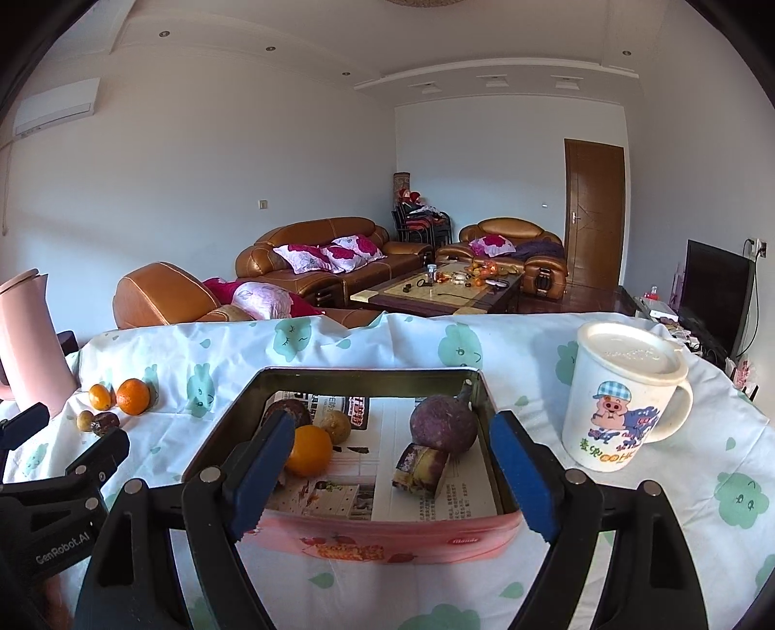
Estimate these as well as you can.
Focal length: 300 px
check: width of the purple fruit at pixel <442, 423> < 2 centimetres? nope
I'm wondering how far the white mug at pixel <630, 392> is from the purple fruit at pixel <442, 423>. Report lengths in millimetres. 132 millimetres
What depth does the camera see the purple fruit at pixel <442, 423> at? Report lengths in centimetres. 19.5 centimetres
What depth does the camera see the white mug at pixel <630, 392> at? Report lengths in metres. 0.142 metres
